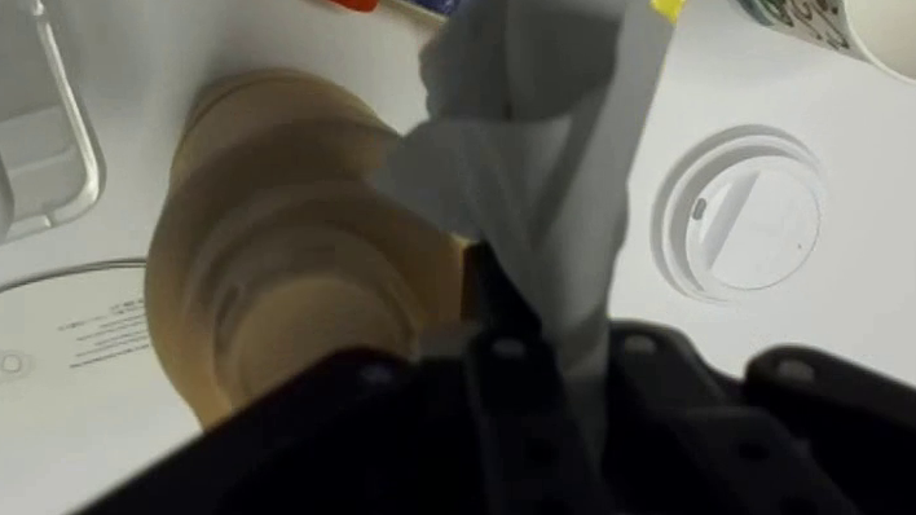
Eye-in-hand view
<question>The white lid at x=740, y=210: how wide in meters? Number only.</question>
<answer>0.083</answer>
